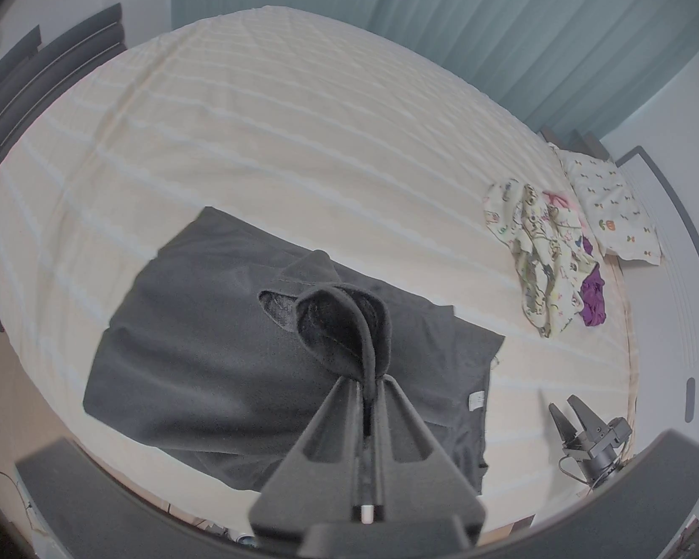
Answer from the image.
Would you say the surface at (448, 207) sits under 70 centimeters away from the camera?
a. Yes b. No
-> a
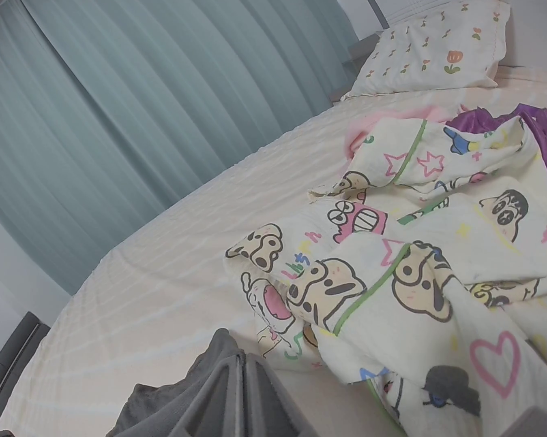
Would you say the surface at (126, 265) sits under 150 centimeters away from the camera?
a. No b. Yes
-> b
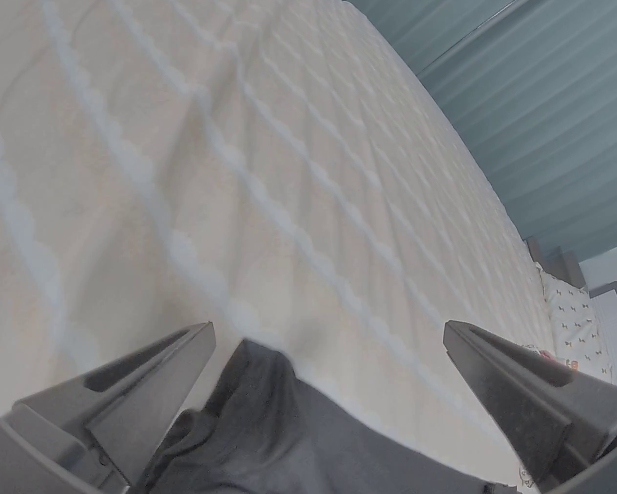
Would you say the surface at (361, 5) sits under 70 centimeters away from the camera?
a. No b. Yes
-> a
